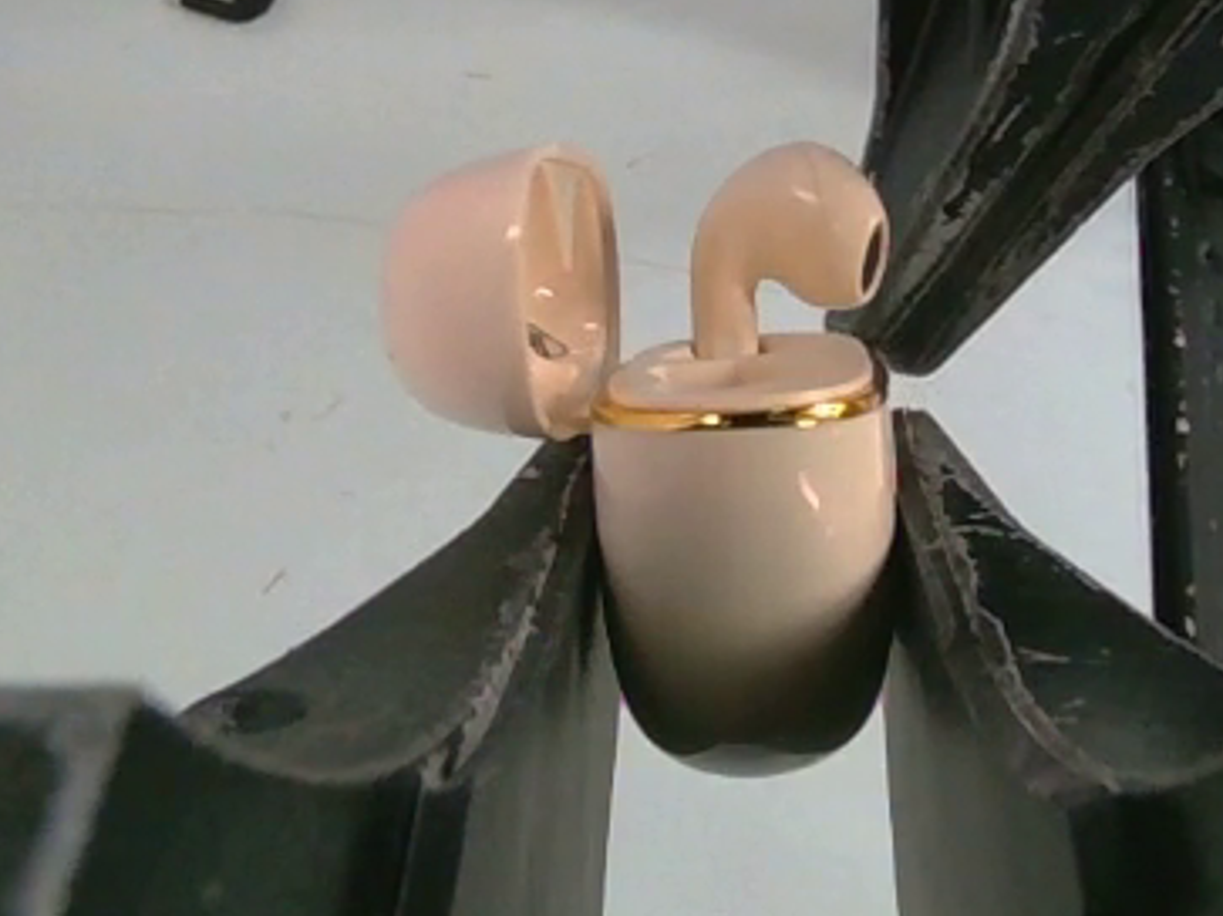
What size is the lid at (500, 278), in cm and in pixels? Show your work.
Physical size ≈ 2.0 cm
Opposite edges: (500, 156), (500, 429)
Apparent size = 429 - 156 = 273 px
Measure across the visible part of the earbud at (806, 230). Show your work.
Physical size ≈ 1.9 cm
Opposite edges: (692, 284), (878, 197)
Apparent size = √((878 - 692)² + (284 - 197)²) = 205 px
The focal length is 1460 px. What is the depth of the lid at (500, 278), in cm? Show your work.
Depth = focal length · physical size / apparent size = 1460 · 2.0 / 273 = 10.7 cm
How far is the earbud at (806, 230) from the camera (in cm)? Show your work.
Depth = focal length · physical size / apparent size = 1460 · 1.9 / 205 = 13.5 cm
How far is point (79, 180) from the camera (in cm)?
44.5
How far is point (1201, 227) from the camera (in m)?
0.504
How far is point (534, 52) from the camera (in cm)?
50.5
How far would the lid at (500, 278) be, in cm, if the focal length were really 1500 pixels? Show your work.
Depth = focal length · physical size / apparent size = 1500 · 2.0 / 273 = 11.0 cm
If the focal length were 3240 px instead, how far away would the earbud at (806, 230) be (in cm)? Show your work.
Depth = focal length · physical size / apparent size = 3240 · 1.9 / 205 = 30.0 cm
